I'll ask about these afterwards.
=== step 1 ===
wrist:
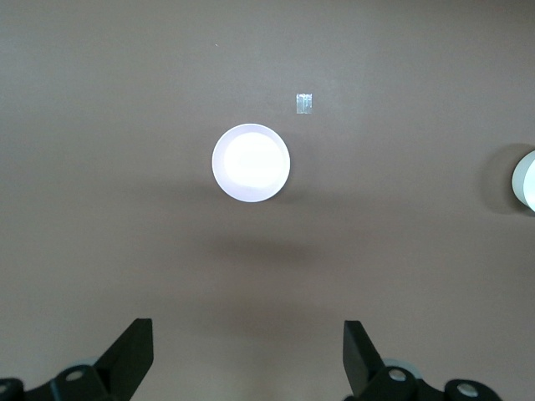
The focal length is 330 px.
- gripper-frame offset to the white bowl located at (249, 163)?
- 0.025 metres left, 0.097 metres up and 0.387 metres forward to reach the white bowl located at (249, 163).
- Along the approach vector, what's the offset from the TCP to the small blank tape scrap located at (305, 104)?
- Looks like 0.374 metres.
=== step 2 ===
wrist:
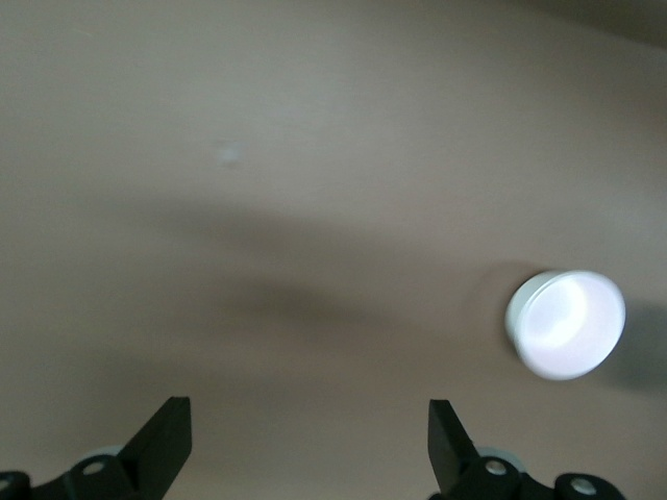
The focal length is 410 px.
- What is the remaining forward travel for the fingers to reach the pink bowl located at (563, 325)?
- Still 0.304 metres.
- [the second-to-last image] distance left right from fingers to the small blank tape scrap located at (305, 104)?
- Close to 0.067 metres right.
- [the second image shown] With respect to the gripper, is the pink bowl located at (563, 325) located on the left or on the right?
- My answer: right.
